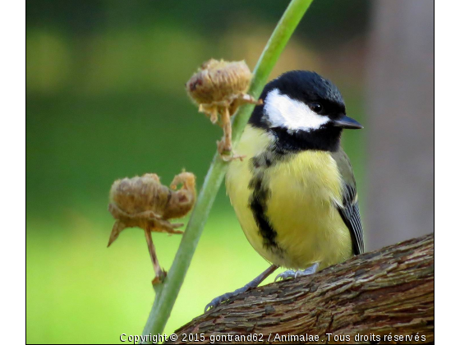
Q1. Looking at this photo, what's the depth of the bird at (296, 179)?
Options: 24.8 cm | 35.6 cm | 17.3 cm | 51.2 cm
A1. 35.6 cm

Q2. Judging by depth only, is pixel (408, 109) nearer to the viewer than pixel (285, 136)?
Options: No | Yes
A2. No

Q3. How far is pixel (178, 193) from where the picture was taken?
Options: 47.9 cm | 25.2 cm | 91.1 cm | 13.2 cm
A3. 25.2 cm

Q4. Camera-to-pixel (237, 98) range?
Options: 17.5 cm | 24.8 cm
A4. 24.8 cm

Q5. how far between pixel (178, 193) and the bird at (296, 179)
Options: 11.4 cm | 24.6 cm
A5. 11.4 cm

Q6. What distance separates pixel (285, 136) from pixel (237, 98)?
Options: 34.3 cm | 58.0 cm | 12.0 cm | 20.3 cm
A6. 12.0 cm

